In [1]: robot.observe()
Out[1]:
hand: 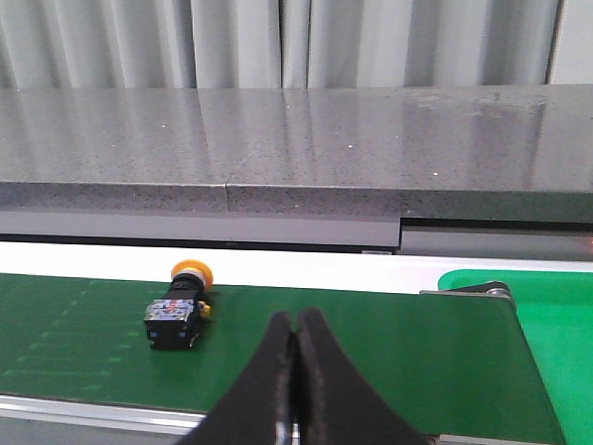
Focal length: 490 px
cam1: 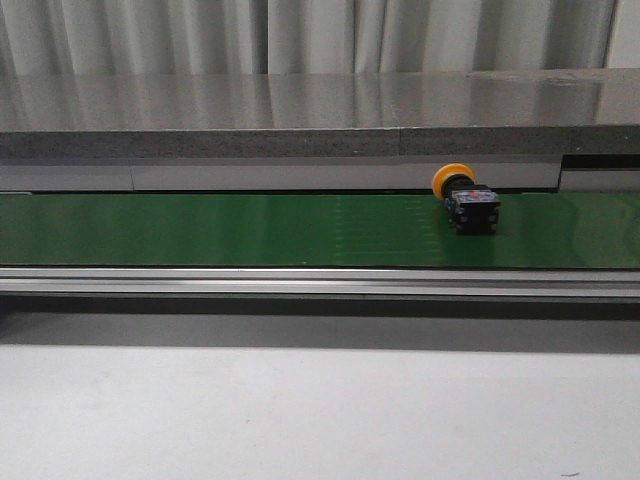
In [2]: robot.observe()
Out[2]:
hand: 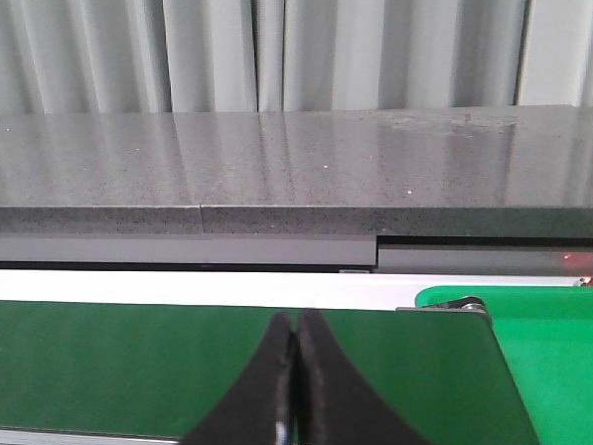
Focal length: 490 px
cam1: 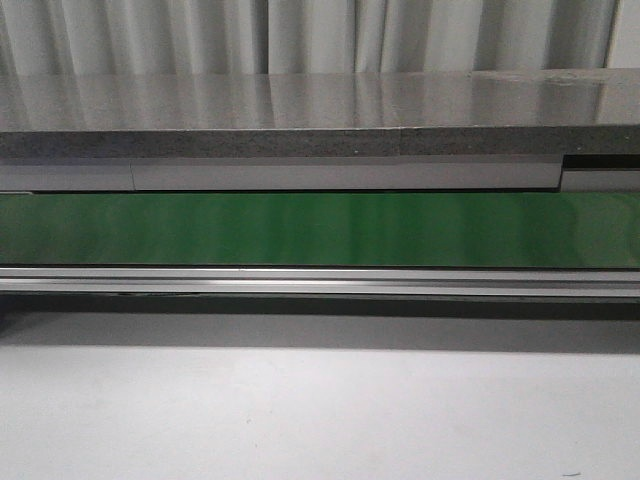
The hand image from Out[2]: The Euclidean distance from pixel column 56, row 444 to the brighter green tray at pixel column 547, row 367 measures 410mm.
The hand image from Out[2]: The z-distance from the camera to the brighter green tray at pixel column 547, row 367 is 456mm.
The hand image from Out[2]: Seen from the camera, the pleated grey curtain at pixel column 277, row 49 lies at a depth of 1100mm.
